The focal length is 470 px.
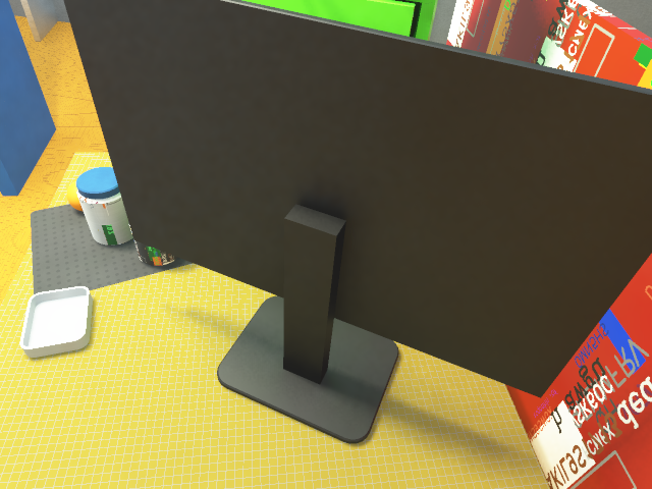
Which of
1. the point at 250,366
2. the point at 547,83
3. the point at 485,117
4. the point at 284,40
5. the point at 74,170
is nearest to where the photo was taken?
the point at 547,83

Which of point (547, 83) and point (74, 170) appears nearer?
point (547, 83)

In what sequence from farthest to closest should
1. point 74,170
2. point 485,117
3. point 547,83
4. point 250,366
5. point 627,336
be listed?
1. point 74,170
2. point 250,366
3. point 627,336
4. point 485,117
5. point 547,83

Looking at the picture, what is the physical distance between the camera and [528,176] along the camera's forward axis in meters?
0.356

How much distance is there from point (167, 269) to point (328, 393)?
0.343m

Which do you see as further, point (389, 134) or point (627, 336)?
point (627, 336)

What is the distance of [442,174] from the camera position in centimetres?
38.5

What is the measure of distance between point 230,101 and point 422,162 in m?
0.182

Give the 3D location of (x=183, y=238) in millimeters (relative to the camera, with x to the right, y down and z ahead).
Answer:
(-179, -7, 590)

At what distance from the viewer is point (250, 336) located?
2.210 feet

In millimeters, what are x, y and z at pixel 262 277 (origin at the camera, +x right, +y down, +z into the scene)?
(-78, 41, 573)

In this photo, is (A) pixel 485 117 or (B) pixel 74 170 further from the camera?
(B) pixel 74 170

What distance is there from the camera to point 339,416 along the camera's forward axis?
0.595 meters

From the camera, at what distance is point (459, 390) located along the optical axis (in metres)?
0.644

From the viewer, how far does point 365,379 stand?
63.6 centimetres

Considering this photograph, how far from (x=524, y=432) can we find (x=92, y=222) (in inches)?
28.12

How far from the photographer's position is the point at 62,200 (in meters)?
0.879

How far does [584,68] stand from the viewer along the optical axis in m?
0.543

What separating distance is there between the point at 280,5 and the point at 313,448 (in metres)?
0.554

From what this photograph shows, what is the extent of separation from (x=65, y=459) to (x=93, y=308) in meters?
0.227

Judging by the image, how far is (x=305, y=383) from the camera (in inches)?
24.62

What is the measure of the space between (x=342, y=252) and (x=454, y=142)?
0.174 meters

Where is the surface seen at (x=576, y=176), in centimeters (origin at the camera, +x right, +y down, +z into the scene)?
(18.3, -4.9, 34.1)
